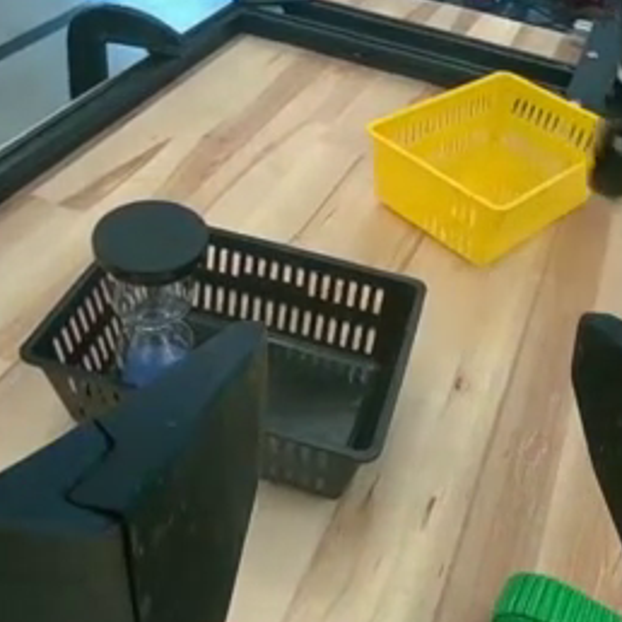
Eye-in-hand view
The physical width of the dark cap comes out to 2 in.
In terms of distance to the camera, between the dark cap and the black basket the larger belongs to the black basket.
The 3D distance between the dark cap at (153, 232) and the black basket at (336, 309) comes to 5 in.
